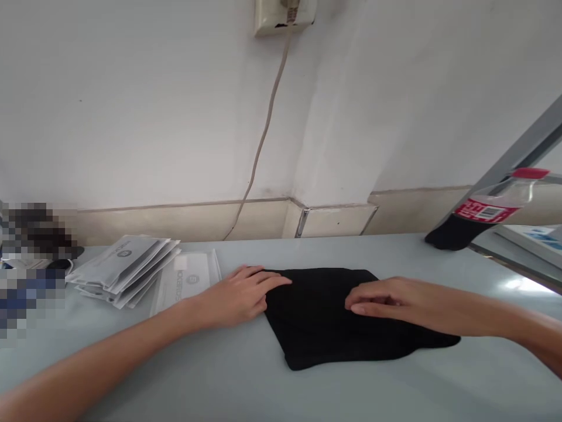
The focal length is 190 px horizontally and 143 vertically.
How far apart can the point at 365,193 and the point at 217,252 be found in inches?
15.93

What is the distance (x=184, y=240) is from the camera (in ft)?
1.757

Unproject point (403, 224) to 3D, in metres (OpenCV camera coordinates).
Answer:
(0.363, 0.062, 0.810)

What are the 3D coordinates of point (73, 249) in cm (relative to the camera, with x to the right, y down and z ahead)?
(-53.3, 13.9, 32.9)

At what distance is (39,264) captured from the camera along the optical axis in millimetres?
263

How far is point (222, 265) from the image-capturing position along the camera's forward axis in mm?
411

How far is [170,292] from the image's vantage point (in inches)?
12.54

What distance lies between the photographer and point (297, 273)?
40.1 centimetres

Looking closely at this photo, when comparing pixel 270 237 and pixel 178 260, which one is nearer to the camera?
pixel 178 260

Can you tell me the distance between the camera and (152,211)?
44.8 cm

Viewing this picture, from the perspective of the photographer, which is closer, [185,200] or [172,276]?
[172,276]

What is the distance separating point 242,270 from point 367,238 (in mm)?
371

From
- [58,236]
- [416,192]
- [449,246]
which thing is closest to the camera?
[58,236]

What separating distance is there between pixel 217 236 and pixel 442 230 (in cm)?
55.9

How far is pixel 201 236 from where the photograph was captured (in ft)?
1.822

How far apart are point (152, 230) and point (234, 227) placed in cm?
26.1

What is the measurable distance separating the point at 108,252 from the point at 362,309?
1.540ft

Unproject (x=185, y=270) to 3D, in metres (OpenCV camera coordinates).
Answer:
(-0.214, 0.182, 0.379)

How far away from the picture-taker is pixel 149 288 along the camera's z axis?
1.007 ft

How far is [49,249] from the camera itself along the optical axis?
0.281 m

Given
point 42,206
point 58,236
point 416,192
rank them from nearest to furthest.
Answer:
point 42,206 < point 58,236 < point 416,192

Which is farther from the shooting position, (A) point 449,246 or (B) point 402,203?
(B) point 402,203

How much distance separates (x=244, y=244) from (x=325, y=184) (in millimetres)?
270
